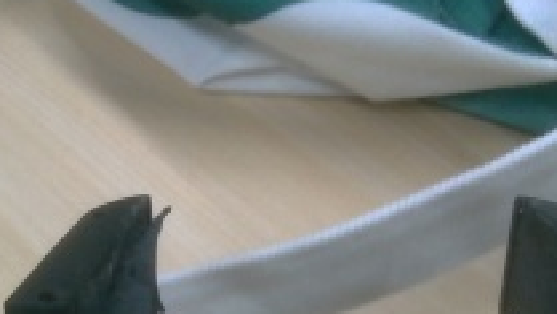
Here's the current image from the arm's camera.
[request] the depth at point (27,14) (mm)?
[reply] Roughly 227 mm from the viewpoint.
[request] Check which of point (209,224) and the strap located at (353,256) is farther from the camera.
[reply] That's point (209,224).
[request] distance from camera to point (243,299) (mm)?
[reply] Roughly 129 mm.
